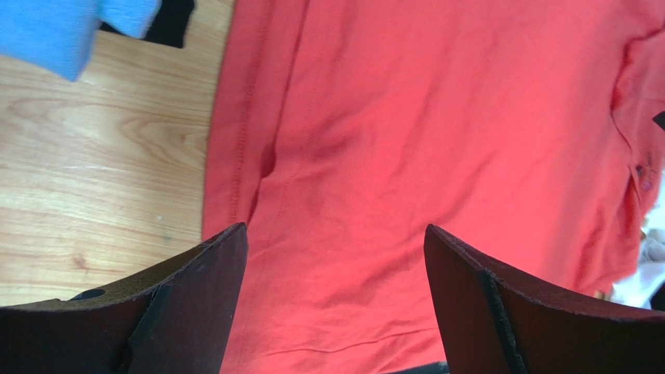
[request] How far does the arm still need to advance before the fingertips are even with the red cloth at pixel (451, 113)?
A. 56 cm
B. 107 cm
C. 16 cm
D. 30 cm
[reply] C
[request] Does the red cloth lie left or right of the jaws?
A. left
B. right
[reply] B
